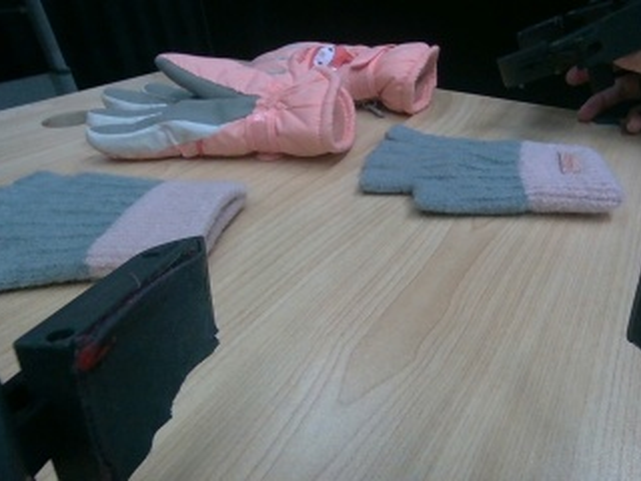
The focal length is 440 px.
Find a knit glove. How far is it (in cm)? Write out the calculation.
Location: (467, 175)
Opposite edges: (364, 162), (621, 192)
Apparent size = √((621 − 364)² + (192 − 162)²) = 259 px
Actual size ≈ 15.8 cm
Depth = focal length × actual size / apparent size = 440 × 15.8 / 259 = 26.8 cm
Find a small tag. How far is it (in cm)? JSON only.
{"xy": [569, 163], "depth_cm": 28.0}
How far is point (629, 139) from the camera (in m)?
0.357
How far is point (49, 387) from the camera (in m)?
0.056
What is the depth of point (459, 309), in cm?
19.0
